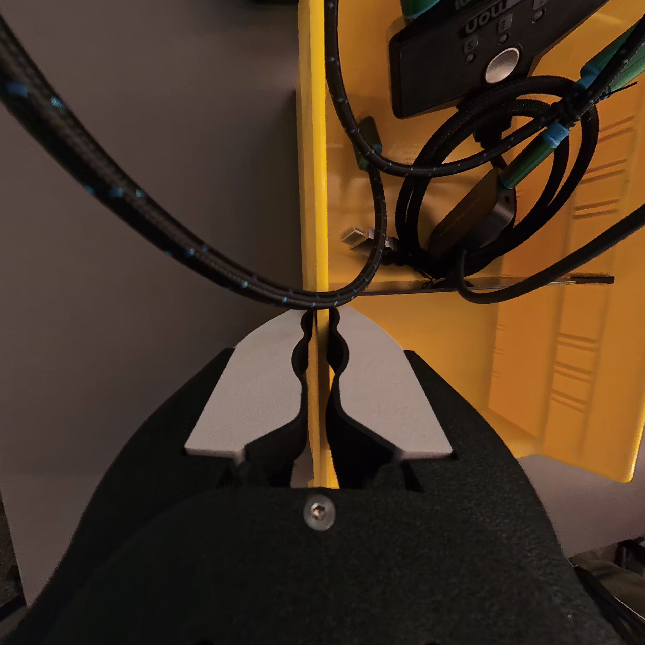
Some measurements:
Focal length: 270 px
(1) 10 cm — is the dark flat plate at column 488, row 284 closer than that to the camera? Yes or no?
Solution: No.
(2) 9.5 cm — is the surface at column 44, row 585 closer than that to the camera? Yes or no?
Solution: No.
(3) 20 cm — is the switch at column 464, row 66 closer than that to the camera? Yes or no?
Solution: Yes.
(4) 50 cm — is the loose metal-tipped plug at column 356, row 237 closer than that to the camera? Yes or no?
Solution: Yes.
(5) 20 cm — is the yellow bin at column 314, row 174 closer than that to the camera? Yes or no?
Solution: Yes.
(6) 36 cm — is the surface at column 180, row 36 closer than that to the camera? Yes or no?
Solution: Yes.
